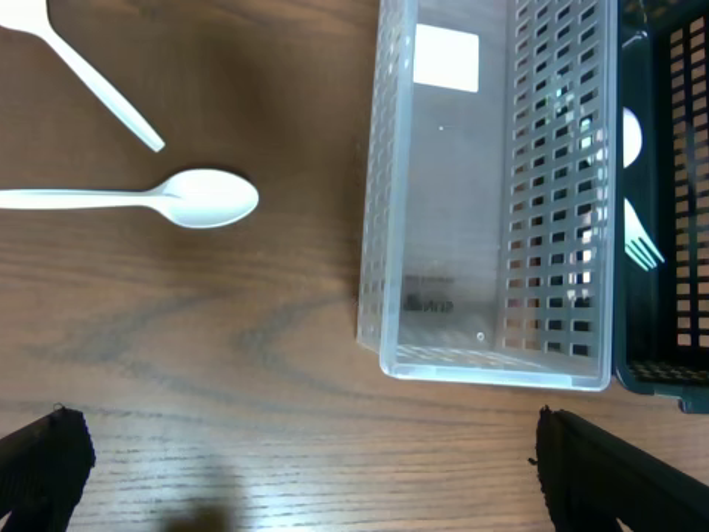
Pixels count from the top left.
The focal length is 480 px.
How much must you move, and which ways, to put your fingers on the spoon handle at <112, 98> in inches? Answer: left by 4.8 inches, up by 1.4 inches and forward by 9.7 inches
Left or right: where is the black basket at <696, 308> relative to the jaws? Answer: right
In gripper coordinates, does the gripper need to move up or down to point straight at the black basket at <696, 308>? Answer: down
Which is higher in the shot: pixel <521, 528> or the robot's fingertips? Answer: the robot's fingertips
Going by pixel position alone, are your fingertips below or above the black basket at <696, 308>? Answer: below
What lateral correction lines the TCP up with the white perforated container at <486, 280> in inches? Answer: right by 5.0 inches
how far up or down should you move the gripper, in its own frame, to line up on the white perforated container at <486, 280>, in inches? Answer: down by 3.4 inches
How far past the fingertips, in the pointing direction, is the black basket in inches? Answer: 8.5 inches
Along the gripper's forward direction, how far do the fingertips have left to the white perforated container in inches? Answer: 9.2 inches
